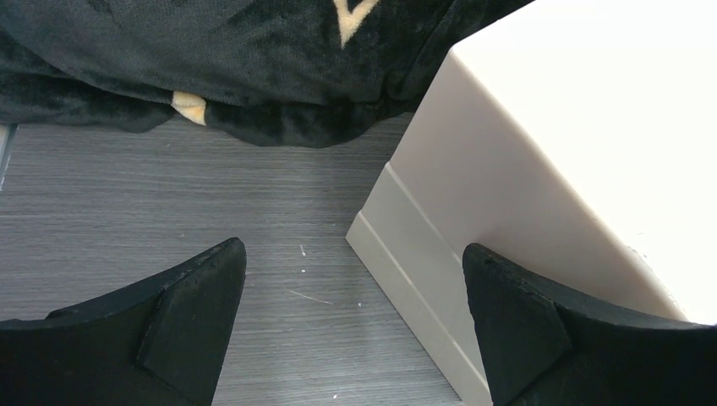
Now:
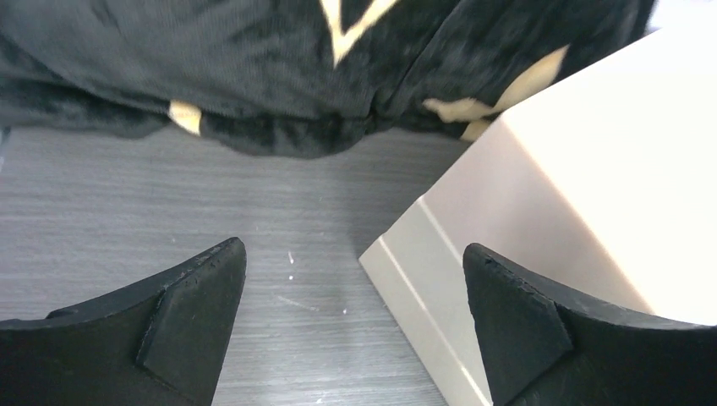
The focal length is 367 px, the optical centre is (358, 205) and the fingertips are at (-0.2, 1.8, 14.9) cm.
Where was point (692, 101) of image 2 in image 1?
out of view
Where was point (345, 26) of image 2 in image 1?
[351, 3]
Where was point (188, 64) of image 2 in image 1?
[188, 51]
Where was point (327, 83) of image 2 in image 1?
[335, 66]
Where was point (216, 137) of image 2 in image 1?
[222, 127]
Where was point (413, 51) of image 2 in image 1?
[426, 27]
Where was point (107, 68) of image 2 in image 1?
[105, 59]
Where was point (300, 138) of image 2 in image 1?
[309, 125]
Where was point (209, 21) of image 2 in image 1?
[206, 3]
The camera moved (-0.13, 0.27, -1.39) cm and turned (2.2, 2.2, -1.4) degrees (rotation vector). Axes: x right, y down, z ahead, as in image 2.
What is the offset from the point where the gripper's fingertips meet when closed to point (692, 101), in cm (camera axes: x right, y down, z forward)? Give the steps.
Same point in image 1: out of view, so can't triangulate
Depth by eye ~ 13.6 cm
Right of the camera ~ 12.6 cm
Down from the camera ~ -3.9 cm
Offset = (right, down, depth) - fingertips = (12.6, -3.9, 13.6) - (-0.2, 1.8, 14.9) = (12.8, -5.7, -1.3) cm
Would the fingertips close on that exact spot? no
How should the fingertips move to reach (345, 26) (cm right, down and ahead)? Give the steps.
Same point in image 1: (351, 3)
Lens distortion: small
With the camera's turn undone = (351, 3) rotated by (-2.2, -2.2, 1.4) degrees = (342, 20)
Disparity in y = 20 - 26 = -6 px, too small to triangulate
Depth by eye ~ 25.4 cm
Right of the camera = (x - centre x) * depth / focal length = (345 - 358) * 25.4 / 367 = -0.9 cm
Down from the camera = (y - centre y) * depth / focal length = (26 - 205) * 25.4 / 367 = -12.4 cm
Offset = (right, down, depth) - fingertips = (-0.9, -12.4, 25.4) - (-0.2, 1.8, 14.9) = (-0.7, -14.2, 10.5) cm
Would the fingertips close on that exact spot? no
